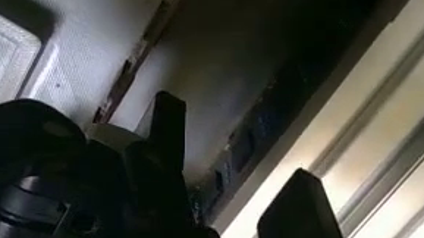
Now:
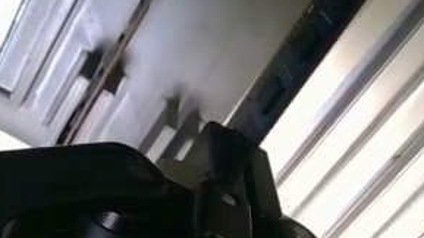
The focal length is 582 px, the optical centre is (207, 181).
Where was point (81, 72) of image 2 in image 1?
hidden
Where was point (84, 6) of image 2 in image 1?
[47, 68]
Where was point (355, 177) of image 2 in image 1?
out of view
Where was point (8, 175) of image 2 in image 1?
on the gripper
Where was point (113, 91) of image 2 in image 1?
hidden
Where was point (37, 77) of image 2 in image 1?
out of view
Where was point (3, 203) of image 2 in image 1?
on the gripper
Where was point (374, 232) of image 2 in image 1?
out of view
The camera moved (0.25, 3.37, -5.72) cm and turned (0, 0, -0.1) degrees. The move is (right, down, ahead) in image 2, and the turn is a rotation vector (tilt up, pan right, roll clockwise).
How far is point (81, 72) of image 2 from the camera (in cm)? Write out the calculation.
Same point in image 1: hidden, so can't triangulate
Estimated depth ≈ 21.9 cm
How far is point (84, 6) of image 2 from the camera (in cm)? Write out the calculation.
Same point in image 1: (47, 68)
Lens distortion: small
Without the rotation = (47, 68) rotated by (0, 0, 0.1) degrees = (47, 68)
Shift in y = 68 - 6 = 62 px
Pixels from centre = 68 - 181 = -113 px
Depth = (focal length * move down - pixels from centre * move ahead) / shift = (582 * 3.37 - (-113) * (-5.72)) / 62 = (1961.34 - 646.36) / 62 = 1314.98 / 62 = 21.2 cm
